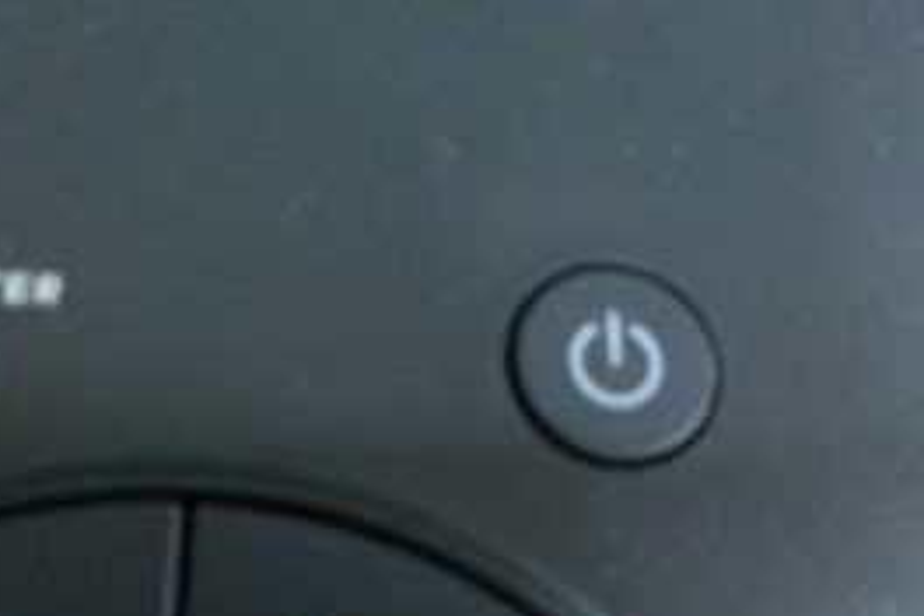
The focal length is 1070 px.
> I need the width of the power button.
The power button has a width of 1.2 centimeters.
